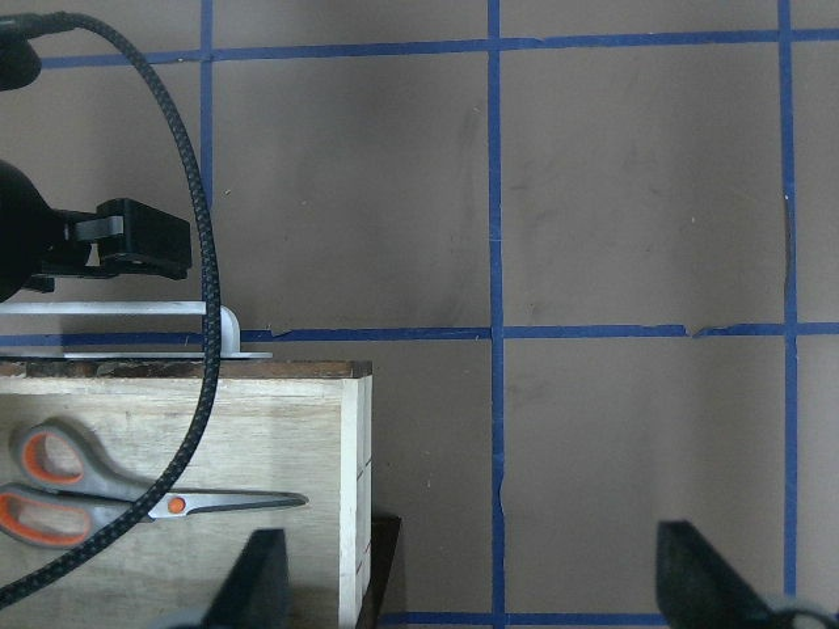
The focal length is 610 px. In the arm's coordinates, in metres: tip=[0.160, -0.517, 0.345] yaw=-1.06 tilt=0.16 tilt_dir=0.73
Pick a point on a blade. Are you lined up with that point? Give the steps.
Blade: at (176, 505)
Going straight down, the gripper lands at: (456, 407)
Error right in the image ≈ -0.180 m
Error up in the image ≈ -0.046 m
Image right, in the arm's axes = (cos(yaw), sin(yaw)) = (cos(-1.06), sin(-1.06)) = (0.489, -0.872)
Image up, in the arm's axes = (-sin(yaw), cos(yaw)) = (0.872, 0.489)
Move = error right × image right + error up × image up = -0.180 × (0.489, -0.872) + (-0.046) × (0.872, 0.489) = (-0.128, 0.134) m
Target = tip + move = (0.160, -0.517) + (-0.128, 0.134) = (0.032, -0.383) m
Distance to move = √((-0.128)² + 0.134²) = 0.185 m
Lined up (within 0.02 m)? 0.185 ≥ 0.02, so no
